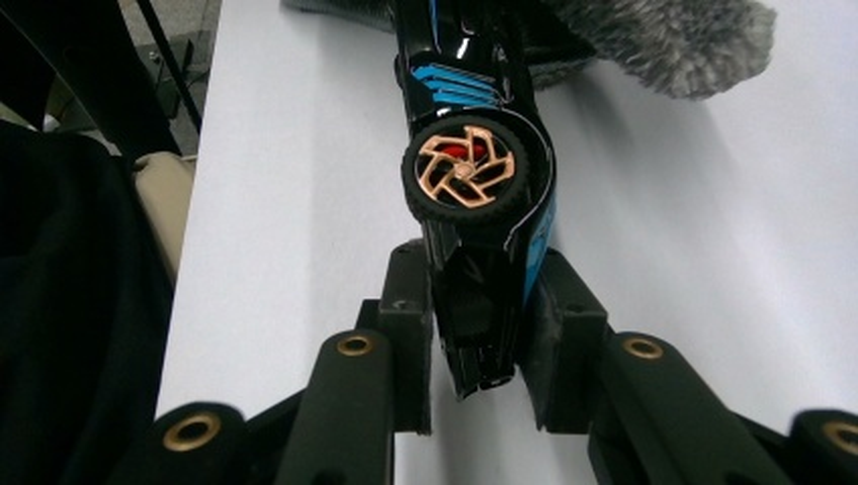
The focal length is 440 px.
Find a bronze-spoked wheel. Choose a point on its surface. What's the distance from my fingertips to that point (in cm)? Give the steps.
Where the fingertips would meet: at (463, 268), depth ≈ 11.2 cm
Bronze-spoked wheel: at (466, 166), depth ≈ 7.3 cm
Ahead = object depth - fingertip depth = 7.3 - 11.2 = -3.9 cm
Right of the fingertips ≈ -0.3 cm
Down from the fingertips ≈ -1.9 cm
Total distance = √(ahead² + right² + down²) = √((-3.9)² + (-0.3)² + (-1.9)²) = 4.3 cm
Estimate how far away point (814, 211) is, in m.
0.138
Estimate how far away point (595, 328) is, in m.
0.070
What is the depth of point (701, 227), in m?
0.139
